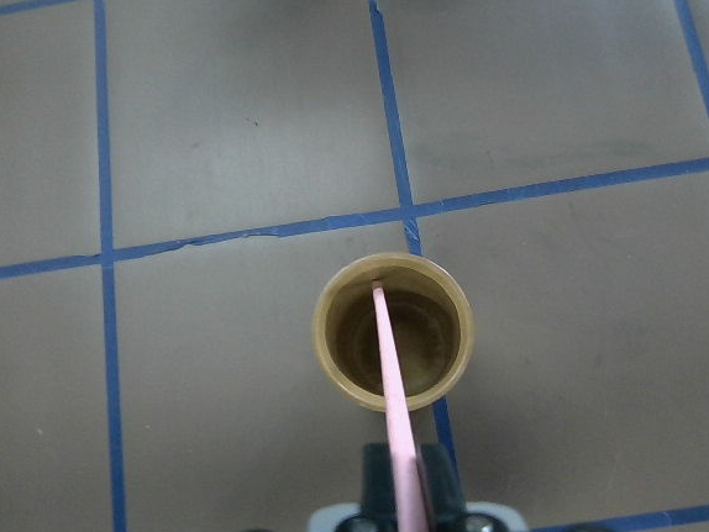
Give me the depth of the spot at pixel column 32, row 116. 49.6 centimetres
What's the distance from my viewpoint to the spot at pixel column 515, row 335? 40.6 centimetres
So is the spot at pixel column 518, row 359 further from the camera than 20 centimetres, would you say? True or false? True
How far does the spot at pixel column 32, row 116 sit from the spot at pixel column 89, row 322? 19.3 centimetres
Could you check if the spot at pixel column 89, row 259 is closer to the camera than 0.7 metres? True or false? True
